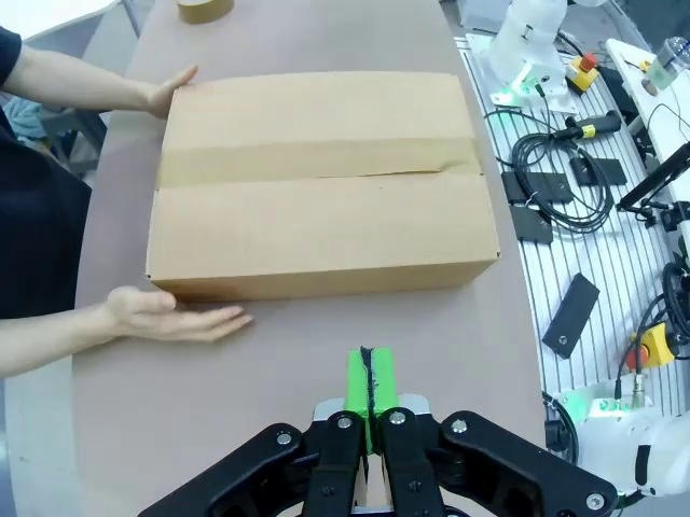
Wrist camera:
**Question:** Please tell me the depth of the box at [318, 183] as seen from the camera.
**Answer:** ~384 mm

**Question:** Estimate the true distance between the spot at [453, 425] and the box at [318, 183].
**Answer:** ~316 mm

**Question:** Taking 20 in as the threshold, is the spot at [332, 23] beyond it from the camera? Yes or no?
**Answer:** yes

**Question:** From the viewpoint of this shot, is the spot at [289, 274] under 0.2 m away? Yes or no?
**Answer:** no

